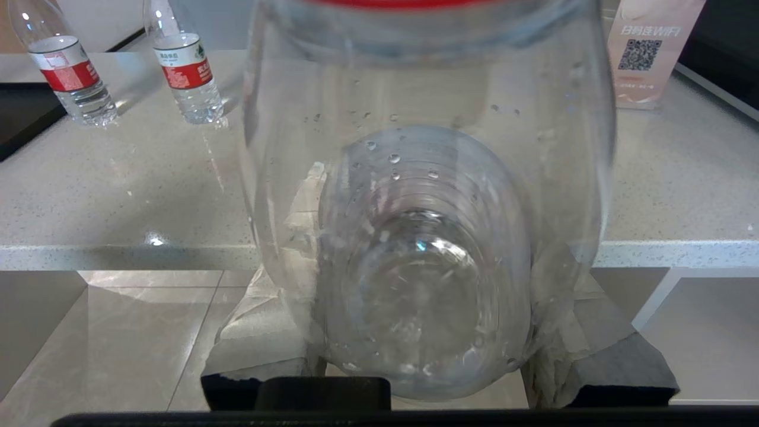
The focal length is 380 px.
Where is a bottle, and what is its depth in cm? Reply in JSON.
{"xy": [48, 39], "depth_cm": 51.3}
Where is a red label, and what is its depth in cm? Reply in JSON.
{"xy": [191, 76], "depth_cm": 53.9}
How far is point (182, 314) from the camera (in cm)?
131.7
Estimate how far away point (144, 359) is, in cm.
120.1
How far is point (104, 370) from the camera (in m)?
1.179
